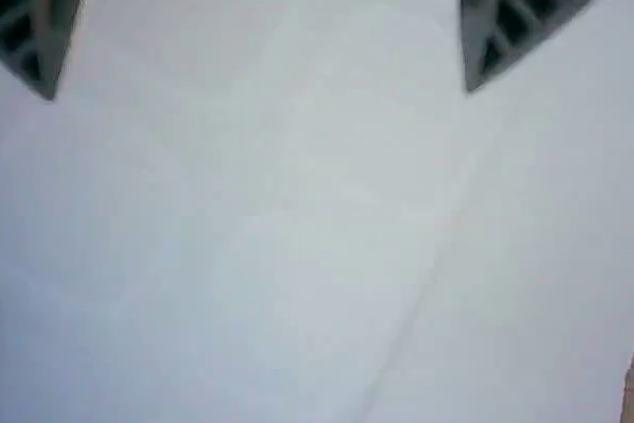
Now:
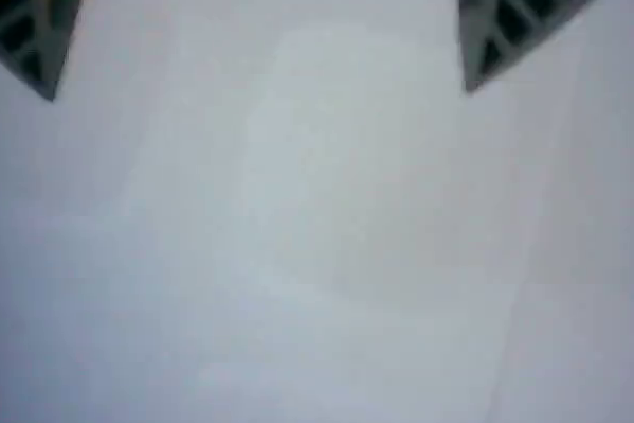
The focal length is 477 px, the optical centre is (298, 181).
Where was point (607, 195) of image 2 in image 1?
[581, 182]
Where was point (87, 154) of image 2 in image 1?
[221, 157]
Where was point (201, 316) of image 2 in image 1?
[296, 264]
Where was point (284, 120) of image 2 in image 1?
[350, 132]
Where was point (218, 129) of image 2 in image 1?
[306, 139]
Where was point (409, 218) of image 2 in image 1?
[438, 199]
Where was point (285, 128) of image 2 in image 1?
[351, 138]
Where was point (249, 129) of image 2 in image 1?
[327, 139]
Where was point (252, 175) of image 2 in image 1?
[329, 170]
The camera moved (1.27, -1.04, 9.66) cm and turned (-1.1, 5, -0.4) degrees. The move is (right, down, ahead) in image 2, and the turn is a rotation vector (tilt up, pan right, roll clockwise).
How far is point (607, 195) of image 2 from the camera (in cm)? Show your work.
Match in image 1: (581, 182)
Lens distortion: small
Without the rotation = (581, 182) rotated by (1.1, -5, 0.4) degrees = (527, 175)
Shift in x = 527 - 607 = -80 px
Pixels from centre = 527 - 298 = 229 px
Depth = (focal length * move right - pixels from centre * move ahead) / shift = (477 * 1.27 - 229 * 9.66) / (-80) = (605.79 - 2212.14) / (-80) = -1606.35 / (-80) = 20.1 cm
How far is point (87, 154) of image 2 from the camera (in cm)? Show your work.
Match in image 1: (221, 157)
Lens distortion: small
Without the rotation = (221, 157) rotated by (1.1, -5, 0.4) degrees = (178, 147)
Shift in x = 178 - 87 = 91 px
Pixels from centre = 178 - 298 = -120 px
Depth = (focal length * move right - pixels from centre * move ahead) / shift = (477 * 1.27 - (-120) * 9.66) / 91 = (605.79 - (-1159.2)) / 91 = 1764.99 / 91 = 19.4 cm
